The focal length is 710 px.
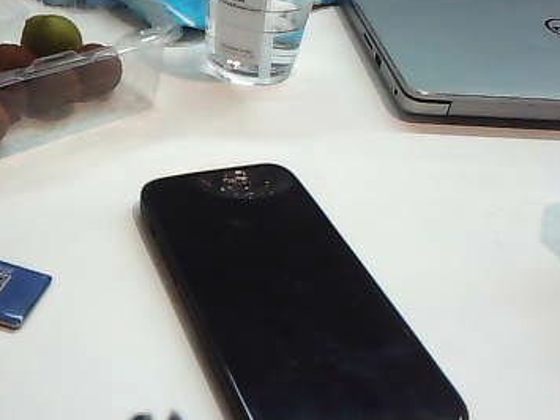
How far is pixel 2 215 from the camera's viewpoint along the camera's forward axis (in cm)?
32.2

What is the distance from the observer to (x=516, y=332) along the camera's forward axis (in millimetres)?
318

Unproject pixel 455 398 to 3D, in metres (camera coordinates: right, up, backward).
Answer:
(0.063, -0.068, -0.272)

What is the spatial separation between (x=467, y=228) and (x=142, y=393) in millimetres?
190

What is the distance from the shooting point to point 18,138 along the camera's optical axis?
13.95 inches

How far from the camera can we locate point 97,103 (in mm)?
383

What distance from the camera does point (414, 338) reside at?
291 millimetres

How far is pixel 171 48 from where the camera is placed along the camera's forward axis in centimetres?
48.0

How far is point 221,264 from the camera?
305 millimetres

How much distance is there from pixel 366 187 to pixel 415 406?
14.5 cm

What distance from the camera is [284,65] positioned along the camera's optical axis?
18.06 inches

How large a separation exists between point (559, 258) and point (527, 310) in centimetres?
4.8

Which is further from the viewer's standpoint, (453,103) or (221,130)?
(453,103)

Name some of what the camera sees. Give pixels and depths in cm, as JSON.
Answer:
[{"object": "black phone", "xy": [295, 321], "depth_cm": 28.8}]

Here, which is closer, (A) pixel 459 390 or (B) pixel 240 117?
(A) pixel 459 390

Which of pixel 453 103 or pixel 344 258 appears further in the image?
pixel 453 103

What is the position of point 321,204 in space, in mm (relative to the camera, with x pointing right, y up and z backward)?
(21, 3, -366)

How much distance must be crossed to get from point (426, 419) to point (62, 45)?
0.928 feet
